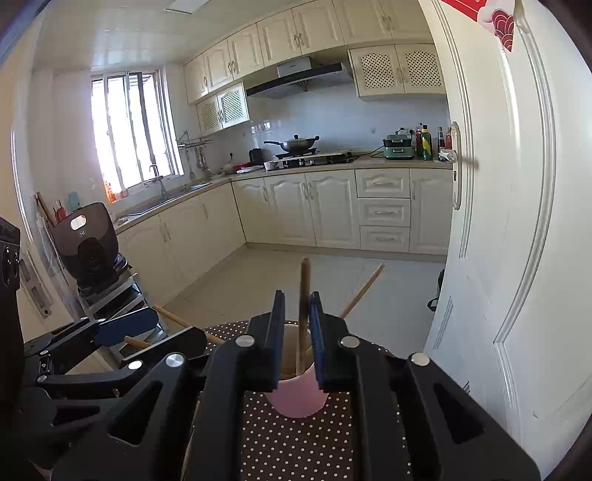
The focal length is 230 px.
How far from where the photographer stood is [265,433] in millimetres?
209

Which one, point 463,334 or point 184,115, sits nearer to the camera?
point 463,334

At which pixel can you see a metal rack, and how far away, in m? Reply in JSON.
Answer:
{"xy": [114, 295], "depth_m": 0.684}

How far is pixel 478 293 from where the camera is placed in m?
0.374

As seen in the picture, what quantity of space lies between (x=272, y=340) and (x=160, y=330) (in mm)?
1095

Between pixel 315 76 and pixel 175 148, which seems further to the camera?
pixel 175 148

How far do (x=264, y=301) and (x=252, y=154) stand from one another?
1.558 m

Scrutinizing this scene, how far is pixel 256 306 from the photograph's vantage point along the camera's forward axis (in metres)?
1.474

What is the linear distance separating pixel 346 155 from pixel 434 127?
0.835m

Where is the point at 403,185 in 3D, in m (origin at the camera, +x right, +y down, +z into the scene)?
(0.755, -0.386, 1.403)

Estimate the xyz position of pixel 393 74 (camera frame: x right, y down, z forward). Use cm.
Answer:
(75.3, -125.7, 125.6)

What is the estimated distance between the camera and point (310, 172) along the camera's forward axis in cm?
169.5

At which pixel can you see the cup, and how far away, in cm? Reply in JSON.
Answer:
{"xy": [296, 398], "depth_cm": 20.1}

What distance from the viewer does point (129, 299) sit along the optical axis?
765 mm

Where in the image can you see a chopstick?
(303, 307)

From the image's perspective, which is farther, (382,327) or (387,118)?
(387,118)

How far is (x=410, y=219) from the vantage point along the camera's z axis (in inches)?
58.69

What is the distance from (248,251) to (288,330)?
207.2cm

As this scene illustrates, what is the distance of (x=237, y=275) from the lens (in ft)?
6.129

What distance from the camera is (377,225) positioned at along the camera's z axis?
163.4 centimetres
